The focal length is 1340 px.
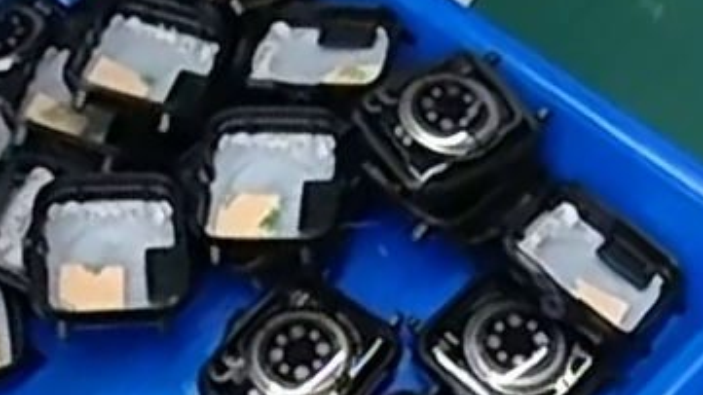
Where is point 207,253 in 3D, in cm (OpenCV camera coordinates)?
(-3.5, 1.4, 32.6)

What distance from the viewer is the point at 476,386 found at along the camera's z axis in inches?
12.45

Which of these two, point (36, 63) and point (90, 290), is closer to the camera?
point (90, 290)

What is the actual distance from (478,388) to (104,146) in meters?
0.113

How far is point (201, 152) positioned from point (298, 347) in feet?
0.196

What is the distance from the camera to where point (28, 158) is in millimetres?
347

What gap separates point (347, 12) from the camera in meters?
0.380

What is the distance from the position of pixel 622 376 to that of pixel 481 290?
0.040 m

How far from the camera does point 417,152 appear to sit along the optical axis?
333 mm

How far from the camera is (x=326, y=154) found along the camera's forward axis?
0.346 meters

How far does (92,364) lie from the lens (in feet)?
1.079

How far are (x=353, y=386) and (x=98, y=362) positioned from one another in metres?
0.064

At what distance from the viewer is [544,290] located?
319mm

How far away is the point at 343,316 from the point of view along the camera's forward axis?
1.065 ft

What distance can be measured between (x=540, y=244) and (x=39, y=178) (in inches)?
5.04

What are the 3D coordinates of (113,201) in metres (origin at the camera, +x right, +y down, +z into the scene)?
(-0.060, 0.001, 0.342)

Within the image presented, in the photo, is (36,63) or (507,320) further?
(36,63)

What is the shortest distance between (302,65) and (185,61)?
0.032 meters

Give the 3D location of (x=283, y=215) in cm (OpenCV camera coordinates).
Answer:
(-1.7, 0.4, 33.8)

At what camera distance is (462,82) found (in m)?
0.344
